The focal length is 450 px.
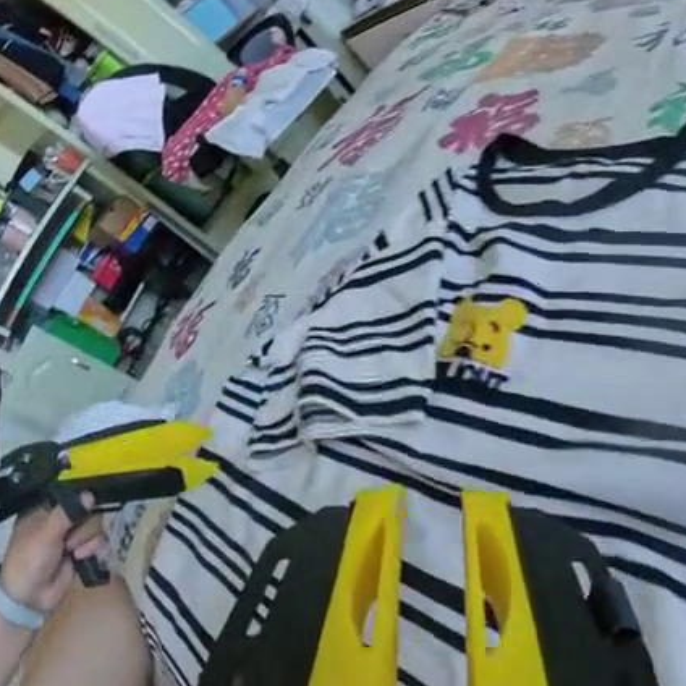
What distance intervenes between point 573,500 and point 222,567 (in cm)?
29.1

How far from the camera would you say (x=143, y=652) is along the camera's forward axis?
406mm

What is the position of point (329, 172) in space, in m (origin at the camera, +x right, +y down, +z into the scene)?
(-0.027, -0.261, 0.703)

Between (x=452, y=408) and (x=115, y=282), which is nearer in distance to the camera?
(x=452, y=408)

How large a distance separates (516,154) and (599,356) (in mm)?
244

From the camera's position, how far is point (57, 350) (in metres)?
1.898

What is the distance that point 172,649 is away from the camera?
346 millimetres

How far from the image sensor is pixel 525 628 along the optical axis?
2.42 inches

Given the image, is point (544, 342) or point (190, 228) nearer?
point (544, 342)

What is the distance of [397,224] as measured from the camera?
431 millimetres

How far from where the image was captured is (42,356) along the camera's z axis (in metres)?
1.858

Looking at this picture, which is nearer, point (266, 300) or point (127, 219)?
point (266, 300)

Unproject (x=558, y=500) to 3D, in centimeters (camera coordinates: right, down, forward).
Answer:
(10.4, 7.2, 19.4)

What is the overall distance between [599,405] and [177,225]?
220.5 cm

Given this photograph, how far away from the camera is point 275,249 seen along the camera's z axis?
64.4 cm

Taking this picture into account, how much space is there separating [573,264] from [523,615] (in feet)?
0.859

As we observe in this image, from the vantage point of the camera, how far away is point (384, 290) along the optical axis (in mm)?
391

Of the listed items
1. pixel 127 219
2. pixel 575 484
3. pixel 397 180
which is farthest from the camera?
pixel 127 219

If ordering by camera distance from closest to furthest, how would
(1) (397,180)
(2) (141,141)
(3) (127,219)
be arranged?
1. (1) (397,180)
2. (2) (141,141)
3. (3) (127,219)

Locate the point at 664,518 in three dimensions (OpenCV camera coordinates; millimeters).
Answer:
(139, 68, 154)

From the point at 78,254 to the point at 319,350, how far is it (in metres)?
2.291

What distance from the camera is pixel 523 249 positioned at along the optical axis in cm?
31.2

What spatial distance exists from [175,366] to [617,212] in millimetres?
598
